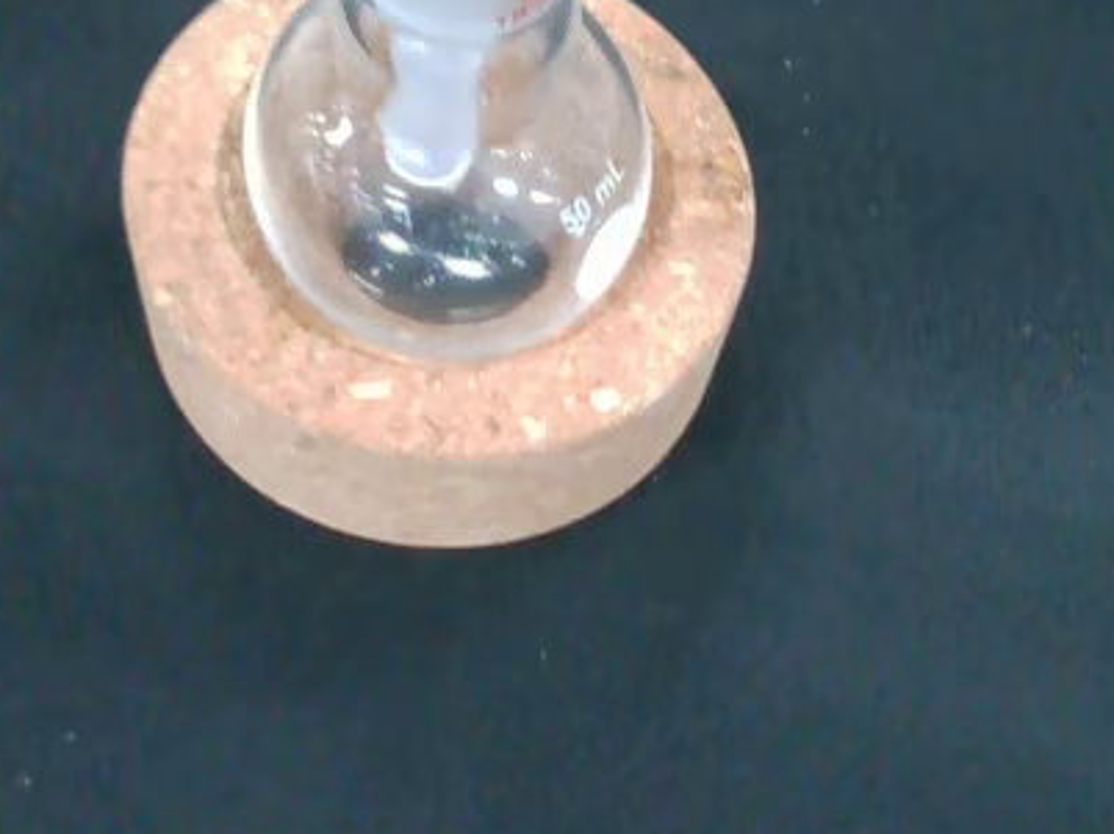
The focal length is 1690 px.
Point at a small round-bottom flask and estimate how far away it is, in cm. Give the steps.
Location: (447, 151)
Endpoints: (284, 36), (643, 117)
Apparent size = √((643 − 284)² + (117 − 36)²) = 368 px
Real size ≈ 4.3 cm
Distance from the camera = focal length × real size / apparent size = 1690 × 4.3 / 368 = 19.7 cm
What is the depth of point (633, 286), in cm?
21.1
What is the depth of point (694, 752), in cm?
21.8
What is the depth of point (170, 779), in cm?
20.4
